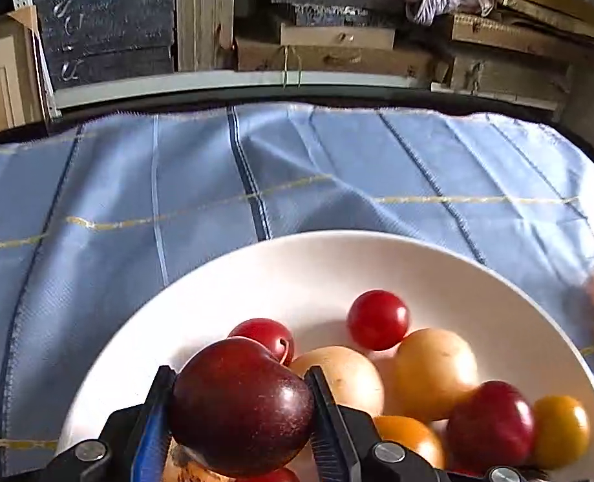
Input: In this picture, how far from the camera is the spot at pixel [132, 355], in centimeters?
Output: 15.8 cm
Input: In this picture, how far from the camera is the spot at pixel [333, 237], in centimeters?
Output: 21.5 cm
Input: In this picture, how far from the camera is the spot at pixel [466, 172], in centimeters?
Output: 35.8 cm
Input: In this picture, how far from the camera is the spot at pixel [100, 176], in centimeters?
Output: 30.0 cm
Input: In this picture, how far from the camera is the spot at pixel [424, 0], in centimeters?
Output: 91.9 cm
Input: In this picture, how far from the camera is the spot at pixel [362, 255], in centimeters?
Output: 21.6 cm
